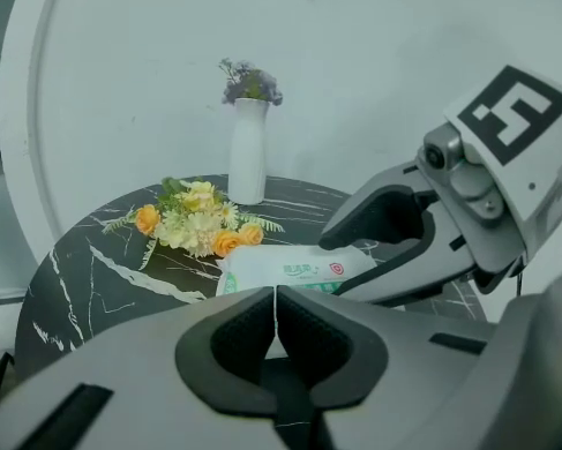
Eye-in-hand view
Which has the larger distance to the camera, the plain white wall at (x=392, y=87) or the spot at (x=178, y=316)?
the plain white wall at (x=392, y=87)
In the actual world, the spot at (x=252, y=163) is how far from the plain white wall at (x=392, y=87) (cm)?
50.7 centimetres
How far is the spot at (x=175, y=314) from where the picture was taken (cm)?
7.1 centimetres
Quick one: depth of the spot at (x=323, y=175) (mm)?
693 millimetres
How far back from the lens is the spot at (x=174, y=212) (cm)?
21.5 centimetres
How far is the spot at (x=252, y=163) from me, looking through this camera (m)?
0.368 metres
